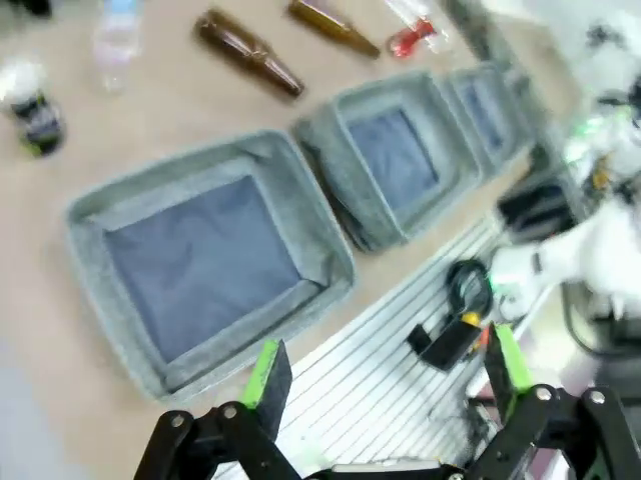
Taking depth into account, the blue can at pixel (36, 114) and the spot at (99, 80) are 0.14 m apart.
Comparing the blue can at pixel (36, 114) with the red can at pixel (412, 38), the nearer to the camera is the blue can.
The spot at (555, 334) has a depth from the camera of 0.91 m.
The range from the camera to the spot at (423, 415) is 0.72 m.
